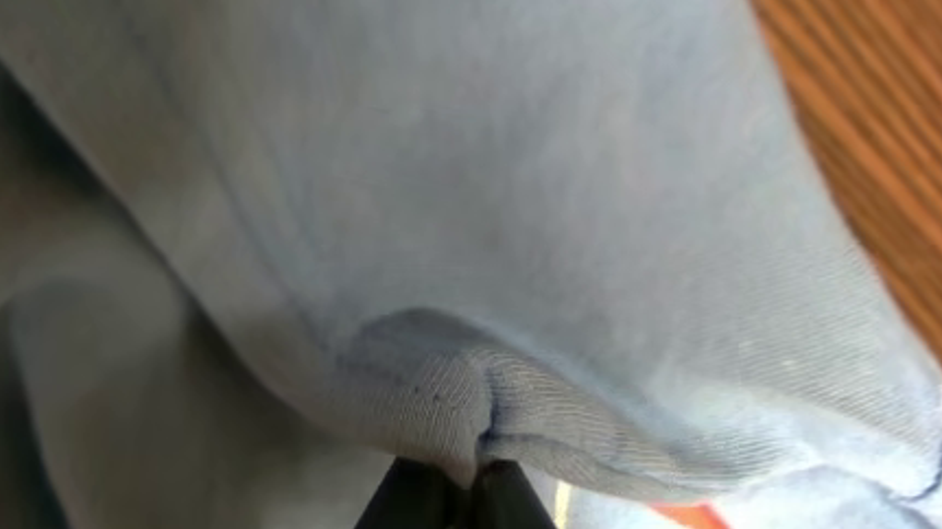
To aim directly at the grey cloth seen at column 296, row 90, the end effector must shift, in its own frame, up.
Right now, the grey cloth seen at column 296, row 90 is 54 millimetres from the gripper tips.
